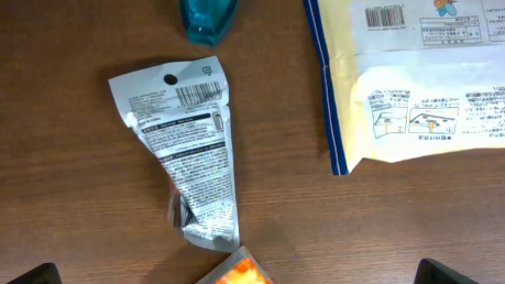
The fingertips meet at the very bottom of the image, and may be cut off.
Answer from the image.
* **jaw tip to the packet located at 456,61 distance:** 23 cm
